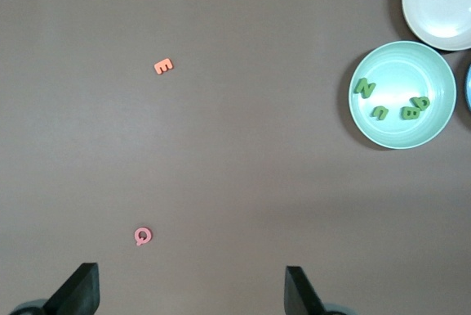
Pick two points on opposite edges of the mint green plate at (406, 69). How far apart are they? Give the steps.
Physical size: about 19.8 cm
Edges: (402, 41), (402, 148)
Apparent size = 148 - 41 = 107 px
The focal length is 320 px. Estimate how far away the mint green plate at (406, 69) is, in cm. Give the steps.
Depth = focal length * physical size / apparent size = 320 * 19.8 / 107 = 59.2 cm
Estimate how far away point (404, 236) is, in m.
0.625
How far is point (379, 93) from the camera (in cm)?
60.5
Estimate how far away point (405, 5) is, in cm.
58.1
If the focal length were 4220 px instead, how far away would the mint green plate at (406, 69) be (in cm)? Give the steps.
Depth = focal length * physical size / apparent size = 4220 * 19.8 / 107 = 780.9 cm
